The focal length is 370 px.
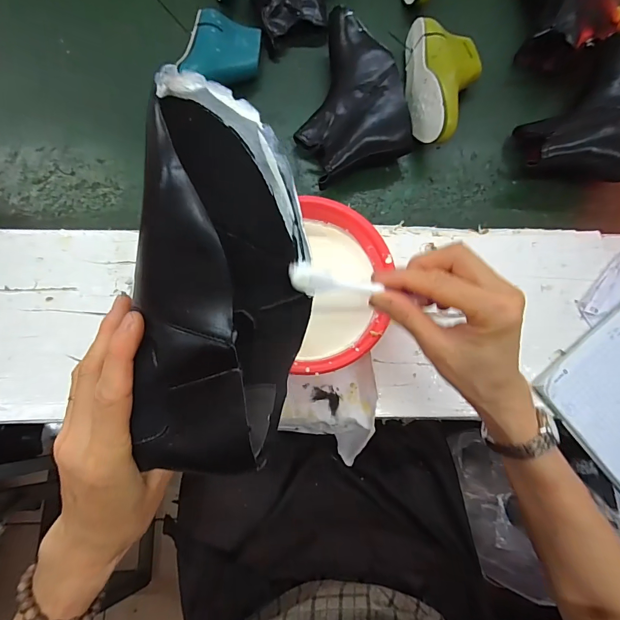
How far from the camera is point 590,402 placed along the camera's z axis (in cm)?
44.3

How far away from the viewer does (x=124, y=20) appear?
617mm

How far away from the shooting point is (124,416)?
214 mm

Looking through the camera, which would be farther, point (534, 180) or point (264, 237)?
point (534, 180)

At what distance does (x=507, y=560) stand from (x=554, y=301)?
0.354 metres

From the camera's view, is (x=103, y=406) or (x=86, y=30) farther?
(x=86, y=30)

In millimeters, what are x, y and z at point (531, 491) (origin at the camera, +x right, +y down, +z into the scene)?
(174, 142, 297)

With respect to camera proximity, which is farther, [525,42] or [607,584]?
[525,42]

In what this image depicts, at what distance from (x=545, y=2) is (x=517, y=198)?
333 millimetres

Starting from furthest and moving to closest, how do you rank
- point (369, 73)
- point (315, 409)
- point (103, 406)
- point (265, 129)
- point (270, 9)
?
point (270, 9)
point (369, 73)
point (315, 409)
point (265, 129)
point (103, 406)

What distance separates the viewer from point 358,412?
0.432 meters

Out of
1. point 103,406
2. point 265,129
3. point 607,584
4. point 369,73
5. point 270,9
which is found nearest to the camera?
point 103,406

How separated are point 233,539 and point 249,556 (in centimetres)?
4.2

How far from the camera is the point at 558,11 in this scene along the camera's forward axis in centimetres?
55.7

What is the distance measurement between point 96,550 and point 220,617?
0.232m

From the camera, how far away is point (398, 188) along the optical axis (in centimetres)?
54.2

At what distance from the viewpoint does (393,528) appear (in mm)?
411

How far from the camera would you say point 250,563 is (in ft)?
1.304

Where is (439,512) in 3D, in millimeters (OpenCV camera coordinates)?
(156, 241, 452)

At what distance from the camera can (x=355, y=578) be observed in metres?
0.353

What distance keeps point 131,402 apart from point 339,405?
0.260 meters

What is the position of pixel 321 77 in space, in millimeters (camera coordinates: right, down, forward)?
(19, -391, 610)

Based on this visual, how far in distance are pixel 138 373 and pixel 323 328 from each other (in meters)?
0.239
